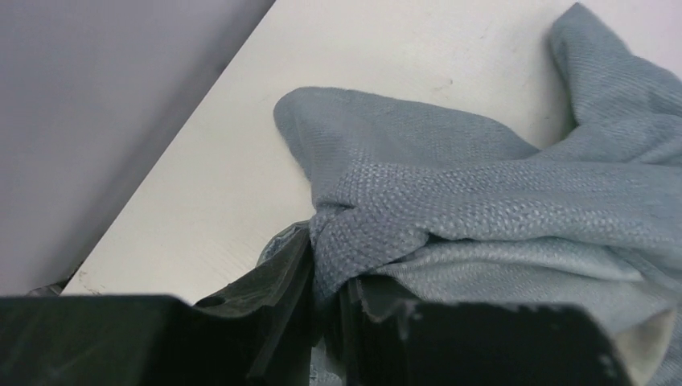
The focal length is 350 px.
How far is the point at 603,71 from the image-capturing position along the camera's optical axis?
26.8cm

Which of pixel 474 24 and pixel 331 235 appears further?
pixel 474 24

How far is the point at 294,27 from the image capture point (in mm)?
355

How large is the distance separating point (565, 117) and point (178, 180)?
379 mm

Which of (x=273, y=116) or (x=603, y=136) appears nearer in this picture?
(x=603, y=136)

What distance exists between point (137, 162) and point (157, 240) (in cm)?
9.4

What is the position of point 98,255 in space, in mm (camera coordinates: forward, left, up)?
(355, 249, -58)

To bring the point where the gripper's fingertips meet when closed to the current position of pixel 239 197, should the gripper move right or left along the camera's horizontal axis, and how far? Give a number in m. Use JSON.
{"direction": "left", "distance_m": 0.094}

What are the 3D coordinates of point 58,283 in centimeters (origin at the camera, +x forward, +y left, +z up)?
(39.4, 32.4, -9.6)

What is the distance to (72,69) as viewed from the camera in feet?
0.830

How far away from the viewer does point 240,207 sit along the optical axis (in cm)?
34.0

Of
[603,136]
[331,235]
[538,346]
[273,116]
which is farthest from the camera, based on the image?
[273,116]

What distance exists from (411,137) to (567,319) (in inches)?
10.57

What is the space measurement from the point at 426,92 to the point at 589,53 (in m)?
0.131

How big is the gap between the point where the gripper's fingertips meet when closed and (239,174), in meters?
0.219

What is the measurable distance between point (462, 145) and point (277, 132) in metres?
0.171

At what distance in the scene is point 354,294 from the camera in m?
0.082

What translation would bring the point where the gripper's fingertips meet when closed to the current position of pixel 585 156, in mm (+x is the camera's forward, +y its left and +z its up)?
(93, -176, 47)

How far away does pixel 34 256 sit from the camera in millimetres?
336

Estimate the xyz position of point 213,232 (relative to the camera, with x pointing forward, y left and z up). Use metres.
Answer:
(0.344, 0.125, -0.032)

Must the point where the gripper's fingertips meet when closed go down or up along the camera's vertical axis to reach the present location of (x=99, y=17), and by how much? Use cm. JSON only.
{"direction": "up", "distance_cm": 14.7}

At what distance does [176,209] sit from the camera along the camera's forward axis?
349mm

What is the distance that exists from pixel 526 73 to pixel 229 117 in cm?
29.2

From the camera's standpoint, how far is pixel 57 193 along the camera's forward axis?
0.313m

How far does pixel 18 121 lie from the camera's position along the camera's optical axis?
0.243 meters

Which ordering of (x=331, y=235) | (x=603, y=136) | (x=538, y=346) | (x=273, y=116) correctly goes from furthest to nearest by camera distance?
(x=273, y=116)
(x=603, y=136)
(x=331, y=235)
(x=538, y=346)

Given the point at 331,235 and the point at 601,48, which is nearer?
the point at 331,235
